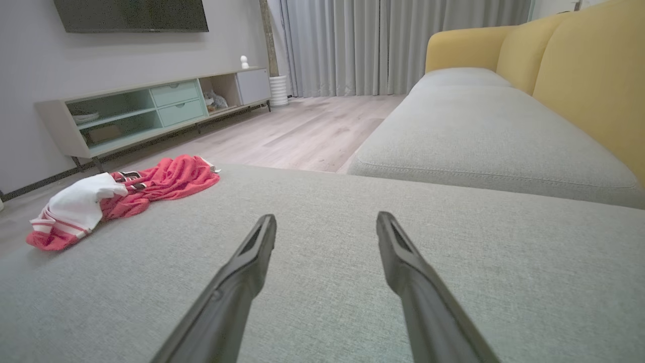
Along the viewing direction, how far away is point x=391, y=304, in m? 0.188 metres
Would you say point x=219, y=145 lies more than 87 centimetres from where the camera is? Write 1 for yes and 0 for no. 1
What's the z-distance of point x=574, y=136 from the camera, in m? 0.543 metres
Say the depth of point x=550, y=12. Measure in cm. 187.9 centimetres
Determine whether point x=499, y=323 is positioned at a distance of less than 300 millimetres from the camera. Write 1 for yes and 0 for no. 1
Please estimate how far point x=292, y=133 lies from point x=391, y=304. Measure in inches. 82.0 inches
